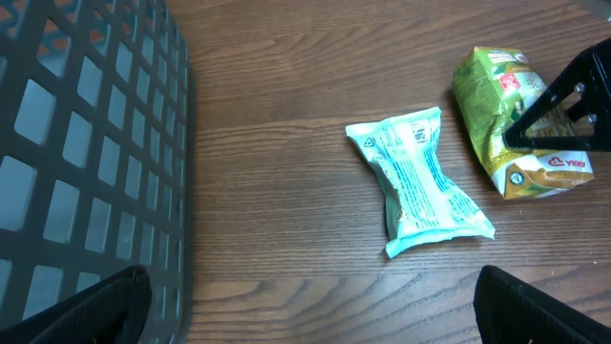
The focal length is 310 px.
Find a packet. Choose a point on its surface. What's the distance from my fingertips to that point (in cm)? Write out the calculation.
Where the fingertips would meet: at (303, 282), depth ≈ 9.5 cm
Packet: at (433, 214), depth ≈ 23.5 cm
Ahead = object depth - fingertip depth = 23.5 - 9.5 = 14.0 cm
Right of the fingertips ≈ 9.7 cm
Down from the fingertips ≈ -0.2 cm
Straight-line distance = sqrt(ahead^2 + right^2 + down^2) = sqrt(14.0^2 + 9.7^2 + (-0.2)^2) = 17.0 cm
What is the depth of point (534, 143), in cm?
22.2
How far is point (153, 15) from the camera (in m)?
0.254
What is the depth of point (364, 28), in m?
0.368
